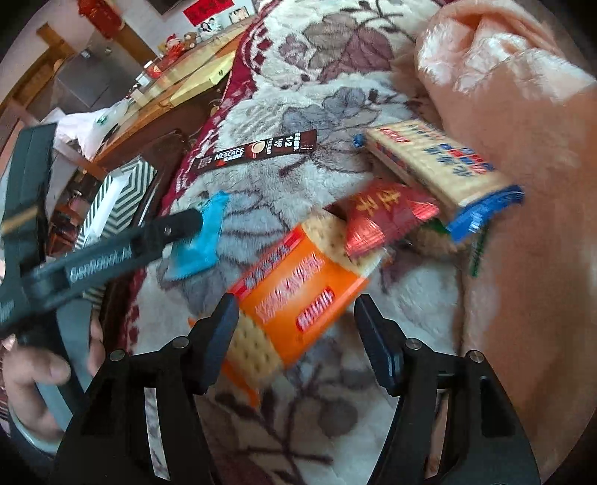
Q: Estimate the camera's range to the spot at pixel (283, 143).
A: 19.7 cm
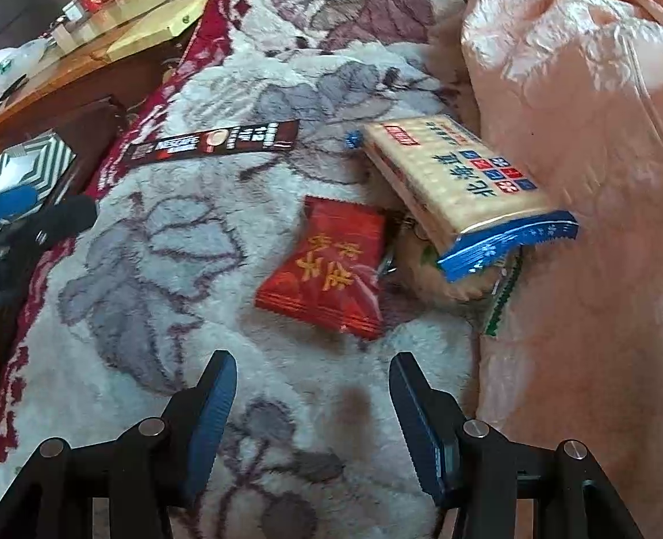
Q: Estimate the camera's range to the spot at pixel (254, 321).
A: 16.5 cm
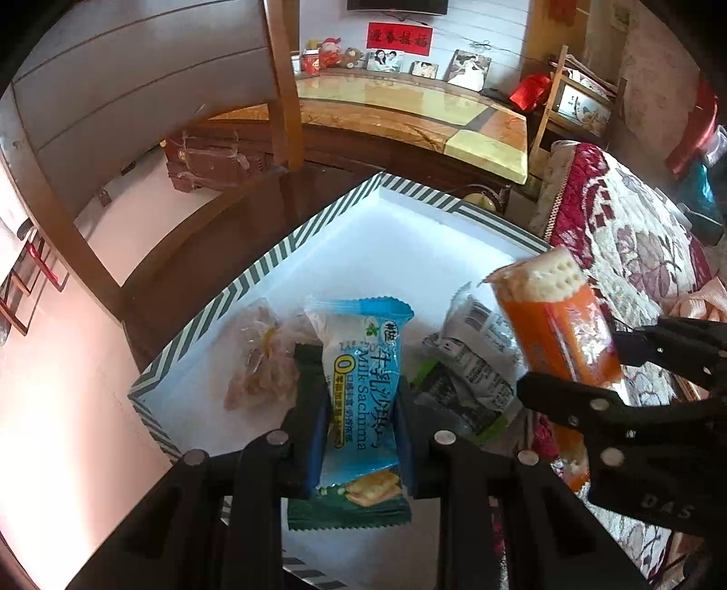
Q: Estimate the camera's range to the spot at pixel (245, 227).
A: 28.5 cm
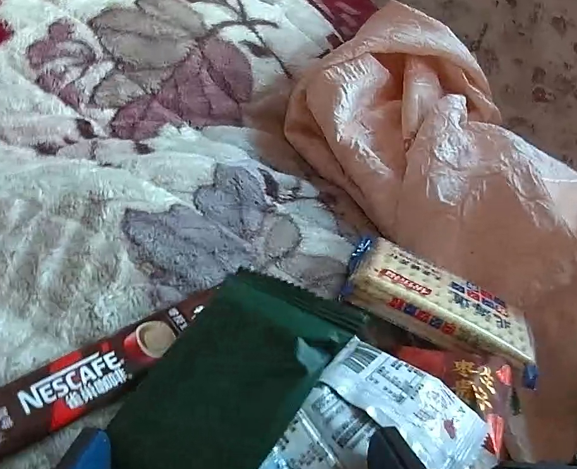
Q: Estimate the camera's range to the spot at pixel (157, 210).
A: 18.9 cm
